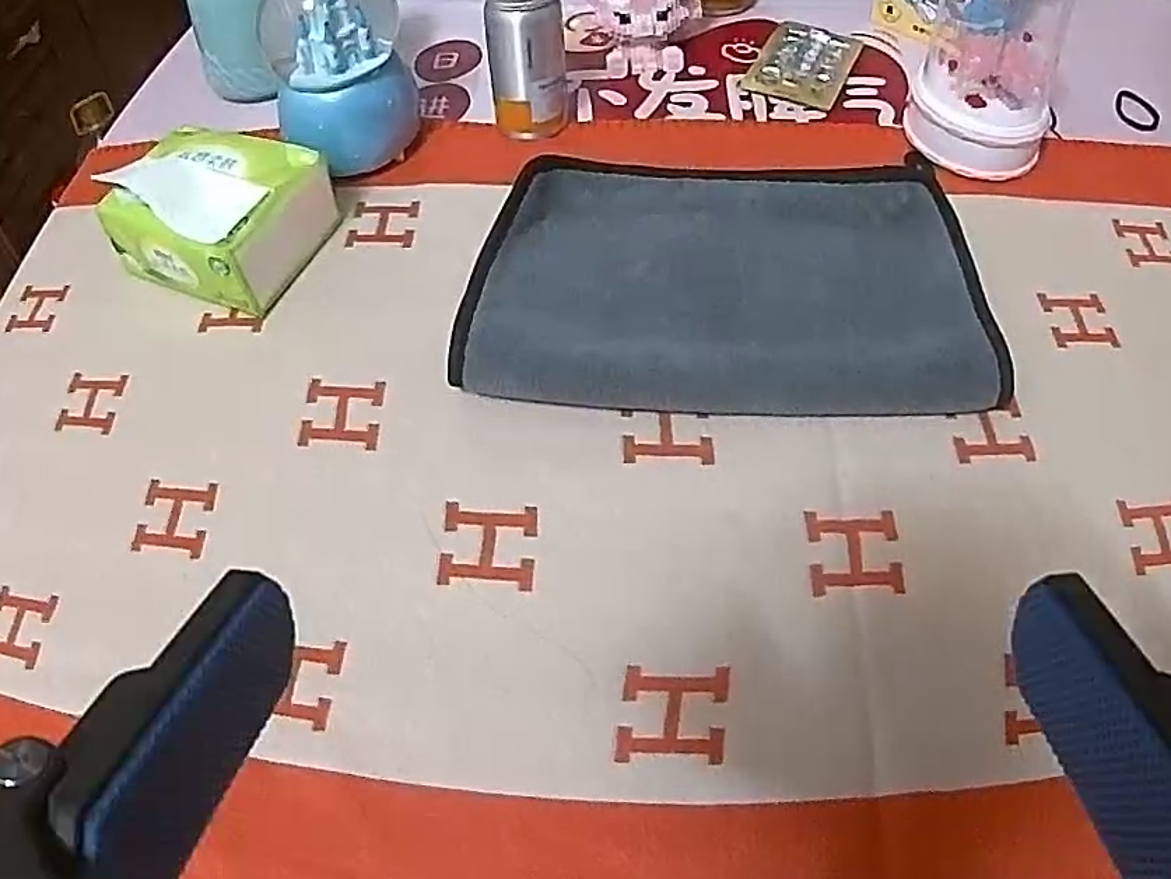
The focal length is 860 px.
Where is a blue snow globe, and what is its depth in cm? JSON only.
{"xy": [346, 76], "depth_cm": 52.3}
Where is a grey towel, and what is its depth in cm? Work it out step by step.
Location: (728, 286)
Endpoints: (467, 286), (983, 290)
Size in the image = sqrt((983 - 467)^2 + (290 - 286)^2) = 516 px
True size ≈ 29.7 cm
Distance from the camera = focal length * true size / size in the image = 860 * 29.7 / 516 = 49.5 cm
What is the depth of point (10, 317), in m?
0.492
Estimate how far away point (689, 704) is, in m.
0.347
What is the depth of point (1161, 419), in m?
0.437
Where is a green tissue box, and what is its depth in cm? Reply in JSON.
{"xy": [220, 220], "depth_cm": 45.2}
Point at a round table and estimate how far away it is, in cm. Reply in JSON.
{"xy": [651, 818], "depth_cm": 31.5}
